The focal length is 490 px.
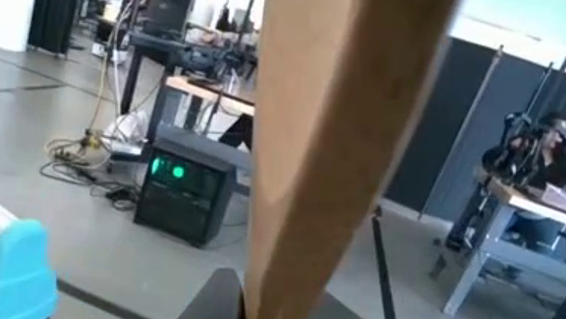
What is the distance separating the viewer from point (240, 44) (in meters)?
3.387

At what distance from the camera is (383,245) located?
13.240 ft

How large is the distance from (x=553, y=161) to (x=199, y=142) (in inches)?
86.54

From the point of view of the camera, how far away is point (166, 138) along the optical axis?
2867 millimetres

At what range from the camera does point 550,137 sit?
11.122 ft

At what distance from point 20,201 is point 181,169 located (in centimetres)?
90.8

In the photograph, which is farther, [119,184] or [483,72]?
[483,72]

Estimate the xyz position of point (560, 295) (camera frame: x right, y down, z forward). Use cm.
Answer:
(181.6, 90.8, 346.3)

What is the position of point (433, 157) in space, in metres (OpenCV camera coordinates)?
(1.371, -0.008, 4.856)

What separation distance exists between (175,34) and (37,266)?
309.6 cm

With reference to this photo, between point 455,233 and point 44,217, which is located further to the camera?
point 455,233

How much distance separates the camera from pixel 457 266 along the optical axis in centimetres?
368.3

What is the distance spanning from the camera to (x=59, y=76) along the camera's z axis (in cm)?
514.9

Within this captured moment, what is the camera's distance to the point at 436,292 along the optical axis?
11.509ft

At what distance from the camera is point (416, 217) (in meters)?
4.983

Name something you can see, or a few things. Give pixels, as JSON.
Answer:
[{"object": "wooden spatula", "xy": [334, 128]}]

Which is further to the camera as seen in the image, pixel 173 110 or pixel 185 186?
pixel 173 110

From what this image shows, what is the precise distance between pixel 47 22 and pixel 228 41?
317.8cm
